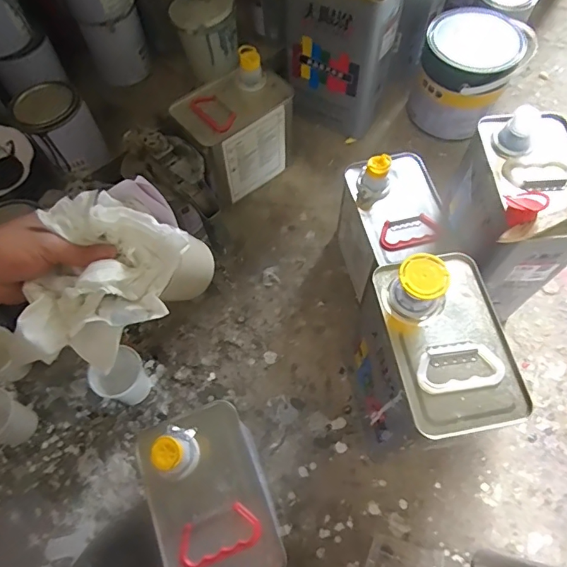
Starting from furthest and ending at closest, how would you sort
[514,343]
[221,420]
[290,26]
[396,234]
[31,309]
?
[290,26] > [514,343] > [396,234] > [221,420] > [31,309]

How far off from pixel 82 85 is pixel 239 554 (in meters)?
0.802

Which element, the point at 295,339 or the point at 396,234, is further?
the point at 295,339

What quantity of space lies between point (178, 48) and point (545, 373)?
833mm

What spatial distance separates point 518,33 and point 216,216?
1.900 feet

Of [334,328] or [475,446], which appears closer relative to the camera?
[475,446]

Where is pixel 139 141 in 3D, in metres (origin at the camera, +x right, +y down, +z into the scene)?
(-0.200, -0.199, 0.638)

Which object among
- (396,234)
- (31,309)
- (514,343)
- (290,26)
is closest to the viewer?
(31,309)

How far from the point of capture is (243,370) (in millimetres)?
673

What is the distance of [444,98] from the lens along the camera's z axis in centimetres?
78.1

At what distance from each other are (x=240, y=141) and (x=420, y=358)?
0.443 m

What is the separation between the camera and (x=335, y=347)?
68.4 cm

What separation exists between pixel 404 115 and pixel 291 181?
27.3 cm

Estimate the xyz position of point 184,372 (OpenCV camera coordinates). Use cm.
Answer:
(-14.5, 13.1, 66.9)

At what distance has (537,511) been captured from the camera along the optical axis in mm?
584

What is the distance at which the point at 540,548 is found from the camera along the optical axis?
0.566 m

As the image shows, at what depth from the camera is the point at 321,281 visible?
28.96 inches

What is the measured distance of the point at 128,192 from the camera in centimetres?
41.3

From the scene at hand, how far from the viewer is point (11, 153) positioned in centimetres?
68.1

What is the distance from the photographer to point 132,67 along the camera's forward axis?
0.855 meters

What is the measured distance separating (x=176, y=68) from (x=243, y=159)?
292 millimetres

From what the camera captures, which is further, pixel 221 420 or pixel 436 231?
pixel 436 231

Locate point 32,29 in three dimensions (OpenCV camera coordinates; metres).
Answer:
(-0.398, -0.402, 0.725)
